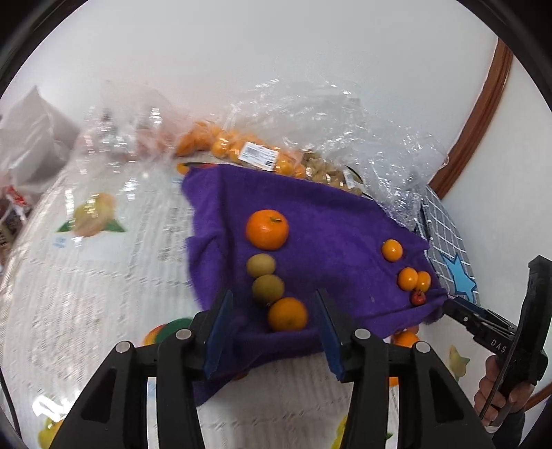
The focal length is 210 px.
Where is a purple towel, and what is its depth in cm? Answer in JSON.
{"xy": [328, 221], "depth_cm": 30.2}
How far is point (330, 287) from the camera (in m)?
0.221
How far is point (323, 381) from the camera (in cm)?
15.1
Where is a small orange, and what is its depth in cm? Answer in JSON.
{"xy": [287, 313], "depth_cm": 15.1}
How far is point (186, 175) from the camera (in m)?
0.259
